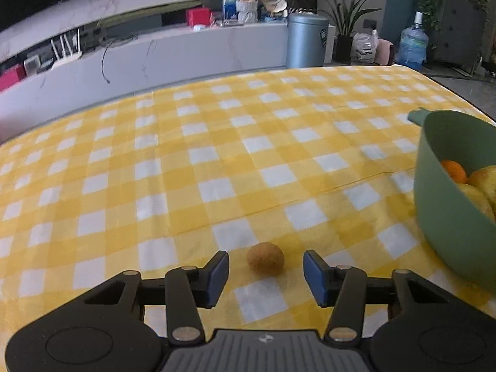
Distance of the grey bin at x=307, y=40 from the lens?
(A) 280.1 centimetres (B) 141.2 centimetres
B

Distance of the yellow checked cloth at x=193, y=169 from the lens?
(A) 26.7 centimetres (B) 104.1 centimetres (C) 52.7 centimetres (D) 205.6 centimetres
A

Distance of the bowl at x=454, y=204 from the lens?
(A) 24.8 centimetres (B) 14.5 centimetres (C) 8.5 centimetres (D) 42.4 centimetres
B

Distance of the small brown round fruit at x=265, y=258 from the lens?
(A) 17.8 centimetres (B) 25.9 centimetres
A

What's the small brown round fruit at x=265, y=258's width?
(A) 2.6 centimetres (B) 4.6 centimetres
A

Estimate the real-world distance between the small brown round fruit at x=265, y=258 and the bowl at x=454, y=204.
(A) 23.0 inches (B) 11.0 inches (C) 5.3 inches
C

